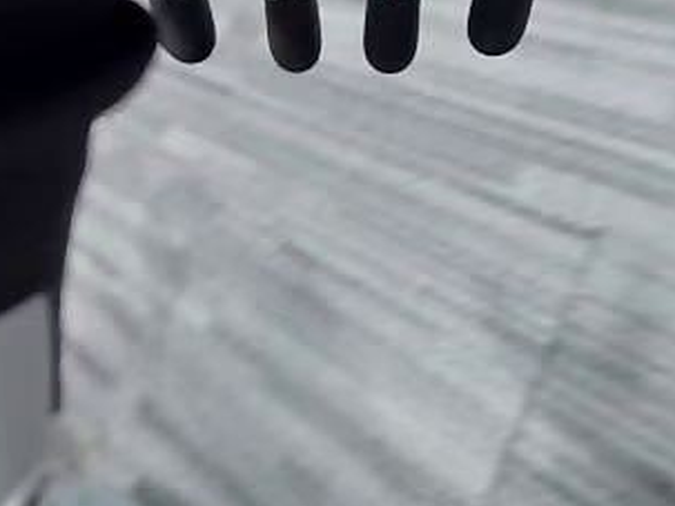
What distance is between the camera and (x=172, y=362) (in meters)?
0.925

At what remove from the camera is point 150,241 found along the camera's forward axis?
0.981m

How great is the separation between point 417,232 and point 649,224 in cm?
22.2

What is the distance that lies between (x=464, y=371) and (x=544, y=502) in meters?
0.129

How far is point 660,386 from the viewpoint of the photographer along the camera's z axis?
1.824 feet

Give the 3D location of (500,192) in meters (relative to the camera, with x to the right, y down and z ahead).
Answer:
(0.157, -0.058, 0.660)

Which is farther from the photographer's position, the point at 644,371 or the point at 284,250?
the point at 284,250

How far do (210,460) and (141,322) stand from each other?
0.230 metres

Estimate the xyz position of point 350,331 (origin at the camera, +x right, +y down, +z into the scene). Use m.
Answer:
(0.015, 0.081, 0.737)

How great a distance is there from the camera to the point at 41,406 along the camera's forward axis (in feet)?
0.362

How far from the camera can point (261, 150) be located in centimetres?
84.9

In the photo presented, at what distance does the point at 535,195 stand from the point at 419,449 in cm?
26.4

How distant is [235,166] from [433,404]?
0.395 meters

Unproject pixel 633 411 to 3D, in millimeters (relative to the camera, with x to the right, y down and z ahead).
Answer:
(242, 129, 564)

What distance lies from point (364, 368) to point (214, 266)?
0.265 metres

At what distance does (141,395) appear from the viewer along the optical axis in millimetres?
968

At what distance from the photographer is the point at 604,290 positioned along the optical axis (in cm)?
59.2

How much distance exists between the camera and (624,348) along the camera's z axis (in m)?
0.575

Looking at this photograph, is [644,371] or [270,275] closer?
[644,371]

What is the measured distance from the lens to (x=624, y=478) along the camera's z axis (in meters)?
0.561
